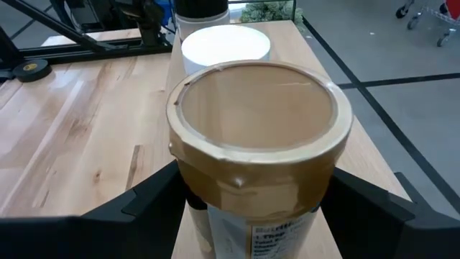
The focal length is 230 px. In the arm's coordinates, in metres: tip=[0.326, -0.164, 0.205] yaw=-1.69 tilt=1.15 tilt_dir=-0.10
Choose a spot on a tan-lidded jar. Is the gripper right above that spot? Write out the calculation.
Tan-lidded jar: at (259, 114)
Spot straight below the gripper: (253, 170)
Offset right in the image: about 0.002 m
Offset up in the image: about 0.005 m
Image right, in the arm's axes = (cos(yaw), sin(yaw)) = (cos(-1.69), sin(-1.69)) = (-0.119, -0.993)
Image up, in the arm's axes = (-sin(yaw), cos(yaw)) = (0.993, -0.119)
Move = offset right * image right + offset up * image up = 0.002 * (-0.119, -0.993) + 0.005 * (0.993, -0.119) = (0.005, -0.003) m
Target = tip + move = (0.326, -0.164) + (0.005, -0.003) = (0.331, -0.167) m
Distance to move = sqrt(0.005^2 + (-0.003)^2) = 0.006 m
Lined up (within 0.02 m)? 0.006 < 0.02, so yes
